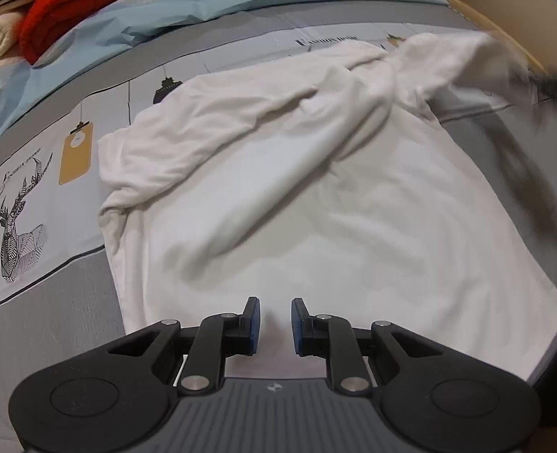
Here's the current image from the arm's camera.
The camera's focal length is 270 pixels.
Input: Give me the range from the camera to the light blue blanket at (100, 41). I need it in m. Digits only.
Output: 0.419
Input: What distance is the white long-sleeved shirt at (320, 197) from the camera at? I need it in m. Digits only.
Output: 0.262
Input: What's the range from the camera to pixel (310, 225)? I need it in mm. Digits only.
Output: 250
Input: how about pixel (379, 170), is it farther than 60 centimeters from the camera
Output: No.
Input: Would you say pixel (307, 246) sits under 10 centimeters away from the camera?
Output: No.
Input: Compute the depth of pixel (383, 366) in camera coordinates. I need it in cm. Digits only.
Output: 7.4
